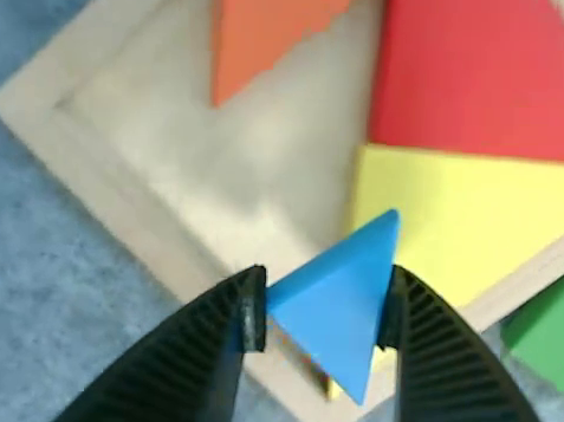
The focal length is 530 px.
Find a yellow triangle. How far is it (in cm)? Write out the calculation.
Location: (470, 219)
Edge pixels: (487, 291), (499, 157)
Apparent size = sqrt((499 - 487)^2 + (291 - 157)^2) = 135 px
Physical size ≈ 3.5 cm
Distance = focal length * physical size / apparent size = 530 * 3.5 / 135 = 13.7 cm
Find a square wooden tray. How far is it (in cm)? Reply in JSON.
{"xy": [43, 122], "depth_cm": 12.2}
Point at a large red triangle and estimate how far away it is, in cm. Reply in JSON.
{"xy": [483, 41], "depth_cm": 11.7}
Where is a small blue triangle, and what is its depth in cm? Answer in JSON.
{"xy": [337, 296], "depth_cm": 11.1}
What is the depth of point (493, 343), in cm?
15.1
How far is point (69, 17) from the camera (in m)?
0.122
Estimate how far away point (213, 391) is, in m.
0.087
